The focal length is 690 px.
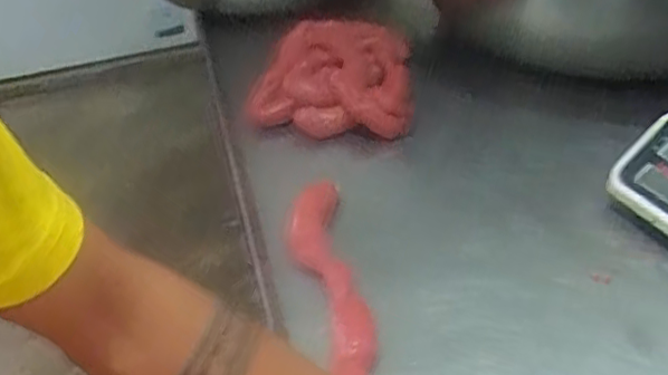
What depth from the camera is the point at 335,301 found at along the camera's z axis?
634mm

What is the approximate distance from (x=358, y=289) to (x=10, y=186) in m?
0.387

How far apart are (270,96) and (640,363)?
569mm

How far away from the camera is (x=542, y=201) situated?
0.738 metres

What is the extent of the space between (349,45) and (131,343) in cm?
67.3

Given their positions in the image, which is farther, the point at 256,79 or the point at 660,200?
the point at 256,79

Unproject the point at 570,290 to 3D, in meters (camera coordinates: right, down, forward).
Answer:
(0.210, 0.092, 0.613)

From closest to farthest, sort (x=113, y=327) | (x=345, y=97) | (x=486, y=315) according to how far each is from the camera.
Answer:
(x=113, y=327)
(x=486, y=315)
(x=345, y=97)

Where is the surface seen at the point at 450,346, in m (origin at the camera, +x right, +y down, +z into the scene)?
(0.101, 0.137, 0.593)

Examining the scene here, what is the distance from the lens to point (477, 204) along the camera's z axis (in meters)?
0.744

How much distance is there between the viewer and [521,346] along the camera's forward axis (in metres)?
0.578

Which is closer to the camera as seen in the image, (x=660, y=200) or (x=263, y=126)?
(x=660, y=200)

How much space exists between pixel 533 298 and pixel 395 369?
0.135 m

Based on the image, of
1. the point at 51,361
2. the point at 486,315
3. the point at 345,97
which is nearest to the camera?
the point at 486,315

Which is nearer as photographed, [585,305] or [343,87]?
[585,305]

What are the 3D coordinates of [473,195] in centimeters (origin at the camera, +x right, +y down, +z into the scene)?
(15.5, 0.9, 76.5)

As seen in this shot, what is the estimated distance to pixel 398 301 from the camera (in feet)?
2.050

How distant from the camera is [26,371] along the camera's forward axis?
1.690 metres

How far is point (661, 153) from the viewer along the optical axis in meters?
0.665

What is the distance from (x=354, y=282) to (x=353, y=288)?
0.034 feet

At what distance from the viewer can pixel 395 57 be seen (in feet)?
3.130

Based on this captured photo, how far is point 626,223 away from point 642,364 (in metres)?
0.169

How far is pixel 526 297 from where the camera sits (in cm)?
59.8
